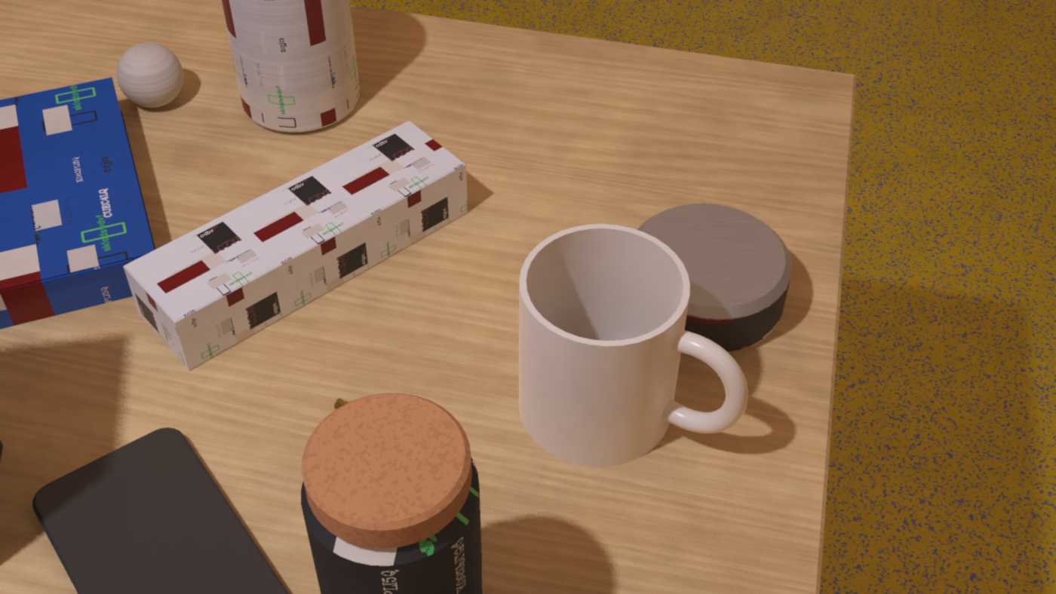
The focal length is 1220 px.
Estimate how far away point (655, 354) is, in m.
0.54
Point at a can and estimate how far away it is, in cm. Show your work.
Location: (727, 270)
Edge pixels: (696, 203), (760, 341)
Size in the image = sqrt((760 - 696)**2 + (341 - 203)**2) = 152 px
True size ~ 8.4 cm
Distance = focal length * true size / size in the image = 1220 * 8.4 / 152 = 67.4 cm
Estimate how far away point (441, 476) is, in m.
0.42
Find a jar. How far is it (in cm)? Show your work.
Location: (392, 500)
Edge pixels: (301, 498), (478, 491)
Size in the image = sqrt((478 - 301)**2 + (498 - 491)**2) = 177 px
True size ~ 6.3 cm
Distance = focal length * true size / size in the image = 1220 * 6.3 / 177 = 43.4 cm
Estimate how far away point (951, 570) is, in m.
1.24
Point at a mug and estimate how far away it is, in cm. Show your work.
Location: (610, 379)
Edge pixels: (577, 226), (650, 450)
Size in the image = sqrt((650 - 577)**2 + (450 - 226)**2) = 236 px
True size ~ 11.3 cm
Distance = focal length * true size / size in the image = 1220 * 11.3 / 236 = 58.4 cm
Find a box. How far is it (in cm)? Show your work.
Location: (296, 243)
Edge pixels: (147, 322), (462, 161)
Size in the image = sqrt((462 - 147)**2 + (322 - 161)**2) = 354 px
True size ~ 18.8 cm
Distance = focal length * true size / size in the image = 1220 * 18.8 / 354 = 64.8 cm
